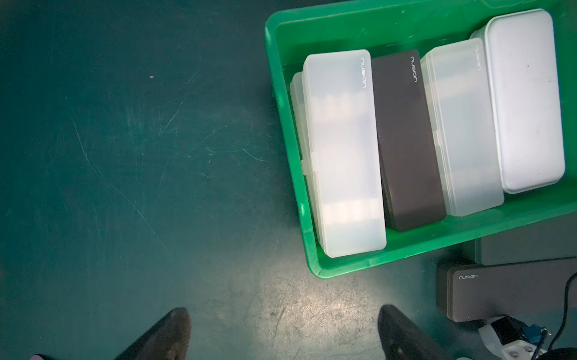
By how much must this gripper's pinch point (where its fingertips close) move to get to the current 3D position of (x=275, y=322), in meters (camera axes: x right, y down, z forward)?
(-0.014, 0.122, 0.176)

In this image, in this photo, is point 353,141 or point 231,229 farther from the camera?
point 231,229

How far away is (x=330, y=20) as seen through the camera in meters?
0.194

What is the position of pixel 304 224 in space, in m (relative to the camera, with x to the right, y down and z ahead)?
(0.018, 0.036, 0.203)

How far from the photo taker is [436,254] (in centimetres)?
28.8

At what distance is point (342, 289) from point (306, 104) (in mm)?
230

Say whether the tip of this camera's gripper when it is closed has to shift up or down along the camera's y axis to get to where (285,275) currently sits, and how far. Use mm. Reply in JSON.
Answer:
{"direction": "down", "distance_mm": 61}

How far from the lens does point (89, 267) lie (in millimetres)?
245

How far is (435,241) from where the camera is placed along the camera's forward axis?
221mm

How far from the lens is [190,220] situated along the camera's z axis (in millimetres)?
252

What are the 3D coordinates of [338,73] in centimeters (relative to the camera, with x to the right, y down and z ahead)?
(5.3, -10.8, 20.5)

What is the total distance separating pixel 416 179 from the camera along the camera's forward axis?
0.241 m

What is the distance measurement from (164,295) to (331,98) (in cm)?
29.6

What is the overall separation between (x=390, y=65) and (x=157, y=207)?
31.6 cm

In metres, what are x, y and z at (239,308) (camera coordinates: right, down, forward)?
(-0.061, 0.151, 0.265)

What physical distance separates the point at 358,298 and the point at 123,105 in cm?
37.7

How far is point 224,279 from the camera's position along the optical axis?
261 millimetres

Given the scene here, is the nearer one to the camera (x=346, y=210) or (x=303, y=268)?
(x=346, y=210)

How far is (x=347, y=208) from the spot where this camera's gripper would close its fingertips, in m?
0.137

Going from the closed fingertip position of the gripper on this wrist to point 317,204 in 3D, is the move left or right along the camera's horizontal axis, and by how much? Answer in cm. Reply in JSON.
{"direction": "right", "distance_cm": 3.3}

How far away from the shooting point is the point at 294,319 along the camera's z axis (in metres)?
0.273

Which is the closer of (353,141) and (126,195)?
(353,141)

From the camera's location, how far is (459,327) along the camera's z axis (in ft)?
0.980

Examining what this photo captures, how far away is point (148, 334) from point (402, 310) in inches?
12.87

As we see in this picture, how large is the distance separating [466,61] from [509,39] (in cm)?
5.2
